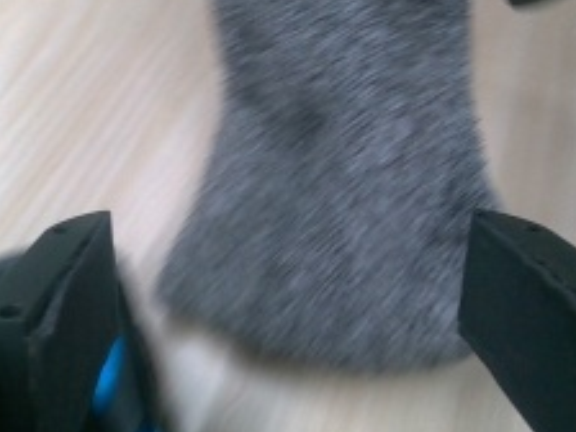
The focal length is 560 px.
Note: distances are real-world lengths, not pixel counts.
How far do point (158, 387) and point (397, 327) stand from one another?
0.07 meters

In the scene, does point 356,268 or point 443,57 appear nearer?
point 356,268

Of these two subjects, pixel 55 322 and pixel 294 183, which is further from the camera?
pixel 294 183

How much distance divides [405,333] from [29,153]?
14.6 centimetres

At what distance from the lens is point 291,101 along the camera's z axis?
0.574ft

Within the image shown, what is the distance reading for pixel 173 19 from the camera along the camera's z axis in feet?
0.78

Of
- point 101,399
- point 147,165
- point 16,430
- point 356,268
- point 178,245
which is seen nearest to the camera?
point 16,430

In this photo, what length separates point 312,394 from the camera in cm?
16.1

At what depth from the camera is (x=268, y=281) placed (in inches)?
6.51

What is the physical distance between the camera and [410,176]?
0.17 meters

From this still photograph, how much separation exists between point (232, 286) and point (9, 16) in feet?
0.55

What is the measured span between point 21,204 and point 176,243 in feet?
0.20

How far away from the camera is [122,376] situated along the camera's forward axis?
0.13 meters

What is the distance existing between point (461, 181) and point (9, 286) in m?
0.14

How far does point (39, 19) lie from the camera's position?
0.773 feet

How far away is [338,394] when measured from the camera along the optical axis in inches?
6.36

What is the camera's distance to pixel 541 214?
7.72 inches

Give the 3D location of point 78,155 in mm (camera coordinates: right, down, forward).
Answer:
(-77, -22, 199)

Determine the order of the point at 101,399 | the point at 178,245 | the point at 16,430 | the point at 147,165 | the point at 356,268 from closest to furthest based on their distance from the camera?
the point at 16,430, the point at 101,399, the point at 356,268, the point at 178,245, the point at 147,165

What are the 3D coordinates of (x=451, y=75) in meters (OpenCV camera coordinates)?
(0.050, -0.044, 0.179)

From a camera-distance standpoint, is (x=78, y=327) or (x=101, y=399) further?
(x=101, y=399)

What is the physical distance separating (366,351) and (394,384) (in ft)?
0.04

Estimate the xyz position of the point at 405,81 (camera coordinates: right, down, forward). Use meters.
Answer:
(0.035, -0.041, 0.174)
